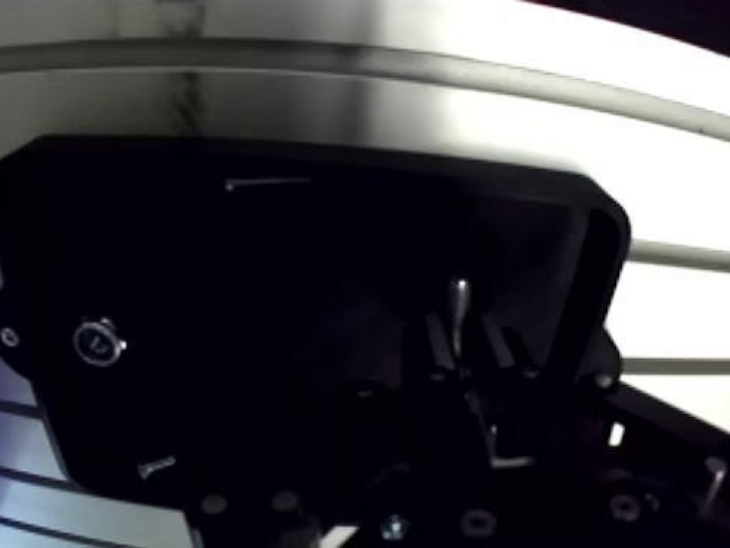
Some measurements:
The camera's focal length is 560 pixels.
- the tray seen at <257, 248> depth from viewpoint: 166 mm
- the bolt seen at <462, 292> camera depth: 172 mm
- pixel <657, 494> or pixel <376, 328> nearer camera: pixel <657, 494>
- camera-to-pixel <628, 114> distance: 161 mm
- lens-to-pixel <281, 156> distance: 151 mm
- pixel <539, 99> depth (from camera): 157 mm
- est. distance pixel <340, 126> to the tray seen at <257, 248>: 44 mm
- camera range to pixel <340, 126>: 158 mm
